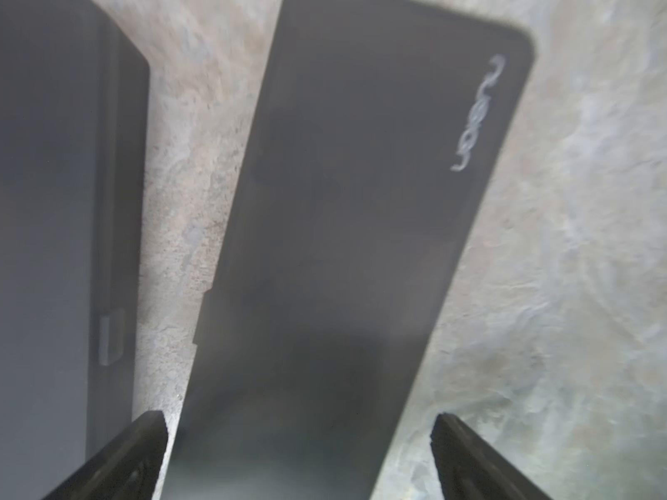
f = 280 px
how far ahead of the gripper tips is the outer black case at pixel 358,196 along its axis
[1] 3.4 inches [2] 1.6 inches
[2] 1.6 inches
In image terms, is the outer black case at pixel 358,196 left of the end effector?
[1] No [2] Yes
[1] No
